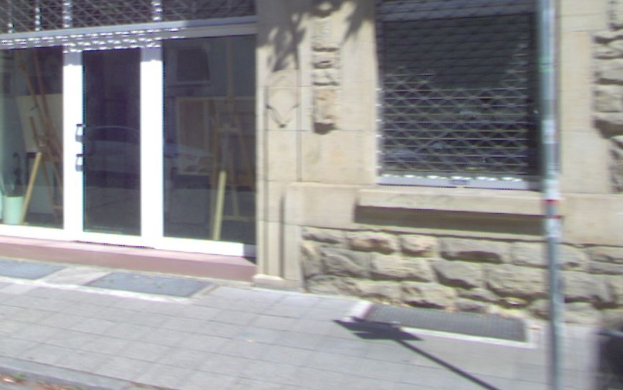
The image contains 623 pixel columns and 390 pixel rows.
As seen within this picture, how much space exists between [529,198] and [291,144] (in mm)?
1854

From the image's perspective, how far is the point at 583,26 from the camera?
5955mm

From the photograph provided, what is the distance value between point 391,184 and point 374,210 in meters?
0.41

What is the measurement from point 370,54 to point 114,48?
106 inches

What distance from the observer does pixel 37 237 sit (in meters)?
7.85

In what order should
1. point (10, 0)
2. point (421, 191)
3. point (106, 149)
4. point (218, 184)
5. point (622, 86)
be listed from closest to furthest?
point (622, 86) < point (421, 191) < point (218, 184) < point (10, 0) < point (106, 149)

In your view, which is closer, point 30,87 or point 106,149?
point 30,87

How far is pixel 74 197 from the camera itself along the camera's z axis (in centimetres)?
771

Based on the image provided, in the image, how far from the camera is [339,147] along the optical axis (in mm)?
6493

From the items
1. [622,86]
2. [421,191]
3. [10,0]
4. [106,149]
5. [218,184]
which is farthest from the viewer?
[106,149]

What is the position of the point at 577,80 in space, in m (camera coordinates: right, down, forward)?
(1.88, -0.81, 5.98)

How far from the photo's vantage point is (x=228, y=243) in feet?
26.5

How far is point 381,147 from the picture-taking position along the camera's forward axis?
6631 millimetres

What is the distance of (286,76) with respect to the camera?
6.58 meters

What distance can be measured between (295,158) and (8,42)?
360cm

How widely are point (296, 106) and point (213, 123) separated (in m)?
1.44

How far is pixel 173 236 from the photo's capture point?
826cm

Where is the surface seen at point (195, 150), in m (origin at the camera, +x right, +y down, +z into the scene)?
(-1.20, -0.44, 7.86)

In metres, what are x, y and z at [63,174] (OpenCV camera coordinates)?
(-3.12, -0.22, 9.29)

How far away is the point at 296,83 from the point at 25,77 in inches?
171

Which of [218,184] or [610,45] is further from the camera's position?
[218,184]

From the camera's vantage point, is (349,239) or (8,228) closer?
(349,239)

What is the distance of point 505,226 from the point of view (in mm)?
6156
